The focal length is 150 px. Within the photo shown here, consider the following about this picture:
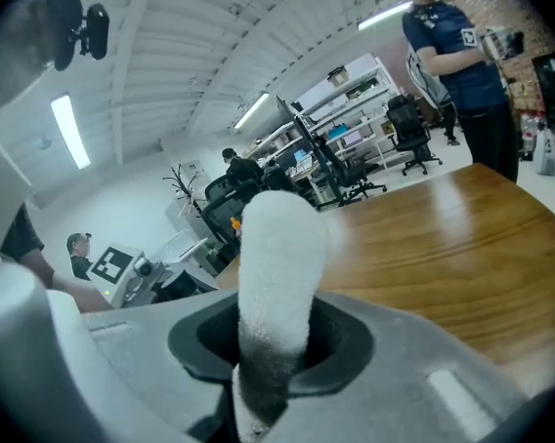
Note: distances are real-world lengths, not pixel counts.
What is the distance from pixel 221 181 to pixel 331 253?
36.73 inches

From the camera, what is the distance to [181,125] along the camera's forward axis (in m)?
2.368

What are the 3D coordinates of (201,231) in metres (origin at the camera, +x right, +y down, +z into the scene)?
(-1.144, 0.165, 2.089)

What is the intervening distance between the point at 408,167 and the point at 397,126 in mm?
686

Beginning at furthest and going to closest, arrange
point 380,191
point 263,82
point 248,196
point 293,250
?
point 263,82 > point 380,191 > point 248,196 > point 293,250

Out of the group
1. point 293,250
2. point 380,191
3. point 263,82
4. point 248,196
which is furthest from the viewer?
point 263,82

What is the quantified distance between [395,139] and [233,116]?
3684 mm

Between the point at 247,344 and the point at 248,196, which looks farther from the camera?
the point at 248,196

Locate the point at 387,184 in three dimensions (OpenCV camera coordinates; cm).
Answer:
(169.9, -54.5, 193.8)

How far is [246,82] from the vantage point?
2205 mm

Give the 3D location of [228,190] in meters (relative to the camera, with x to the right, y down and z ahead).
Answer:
(-0.359, -0.222, 1.027)

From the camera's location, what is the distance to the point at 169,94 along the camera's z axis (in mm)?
1456

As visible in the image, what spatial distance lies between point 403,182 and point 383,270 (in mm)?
2249

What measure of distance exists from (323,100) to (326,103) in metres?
0.395

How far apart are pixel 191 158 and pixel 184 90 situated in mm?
1392

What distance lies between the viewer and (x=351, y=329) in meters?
0.072

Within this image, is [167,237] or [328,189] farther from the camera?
[328,189]

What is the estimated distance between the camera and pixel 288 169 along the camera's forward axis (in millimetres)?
3065

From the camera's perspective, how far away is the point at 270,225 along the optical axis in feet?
0.253

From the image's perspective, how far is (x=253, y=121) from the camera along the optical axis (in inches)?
140.86

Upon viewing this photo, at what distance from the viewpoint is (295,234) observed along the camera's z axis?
0.077 m

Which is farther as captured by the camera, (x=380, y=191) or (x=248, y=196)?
(x=380, y=191)

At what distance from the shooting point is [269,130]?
3.943m
